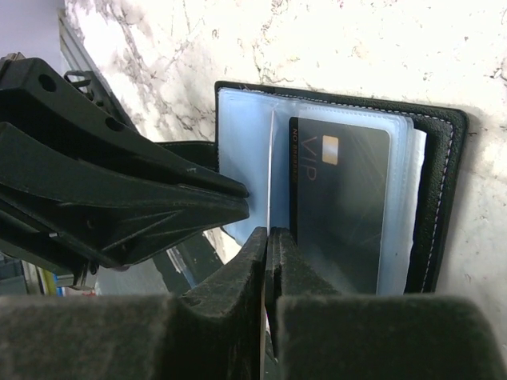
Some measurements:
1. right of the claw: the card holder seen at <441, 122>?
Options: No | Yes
Yes
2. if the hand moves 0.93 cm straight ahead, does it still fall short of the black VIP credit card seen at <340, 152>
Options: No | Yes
Yes
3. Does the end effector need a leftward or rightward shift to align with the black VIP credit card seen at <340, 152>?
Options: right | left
right
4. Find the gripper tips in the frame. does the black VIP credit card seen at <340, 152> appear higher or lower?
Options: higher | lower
higher
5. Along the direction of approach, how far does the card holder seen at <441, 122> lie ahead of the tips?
0.2 in.
